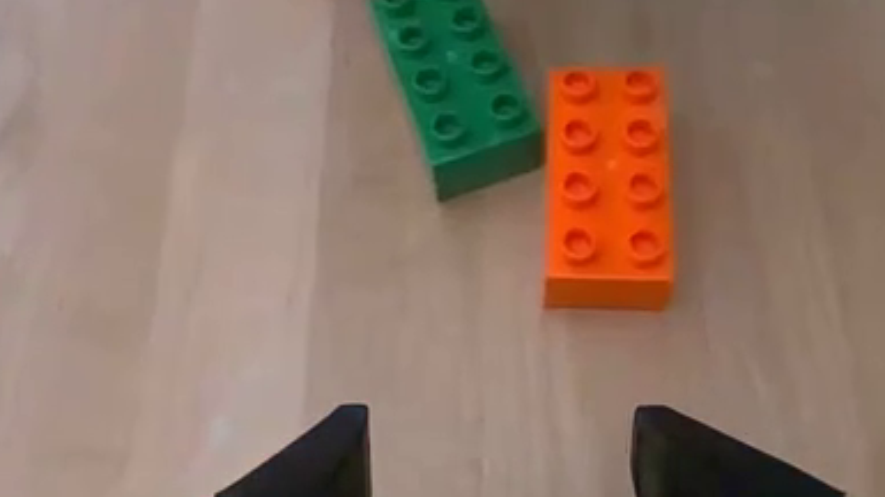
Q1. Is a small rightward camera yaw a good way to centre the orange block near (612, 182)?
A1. yes

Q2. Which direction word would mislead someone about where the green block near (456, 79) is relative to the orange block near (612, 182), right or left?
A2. right

